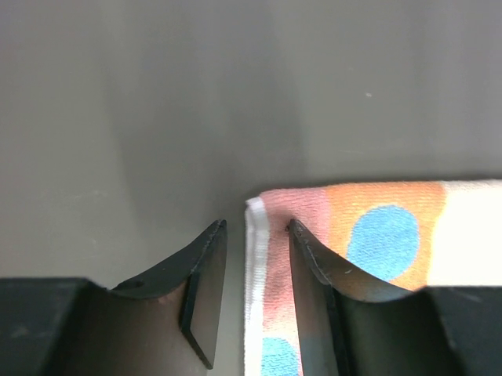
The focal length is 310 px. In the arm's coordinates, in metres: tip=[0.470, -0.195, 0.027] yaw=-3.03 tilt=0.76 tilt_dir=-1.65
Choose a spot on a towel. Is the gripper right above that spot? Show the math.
Towel: pixel (419, 234)
Where the gripper would land: (255, 226)
Error right in the image ~ 0.088 m
Error up in the image ~ -0.008 m
Image right, in the arm's axes = (cos(yaw), sin(yaw)) = (cos(-3.03), sin(-3.03)) = (-0.994, -0.111)
Image up, in the arm's axes = (-sin(yaw), cos(yaw)) = (0.111, -0.994)
Move = error right * image right + error up * image up = 0.088 * (-0.994, -0.111) + (-0.008) * (0.111, -0.994) = (-0.088, -0.002) m
Goal = tip + move = (0.470, -0.195) + (-0.088, -0.002) = (0.382, -0.197) m
Distance to move = sqrt((-0.088)**2 + (-0.002)**2) = 0.088 m
Lined up (within 0.02 m)? 0.088 >= 0.02, so no
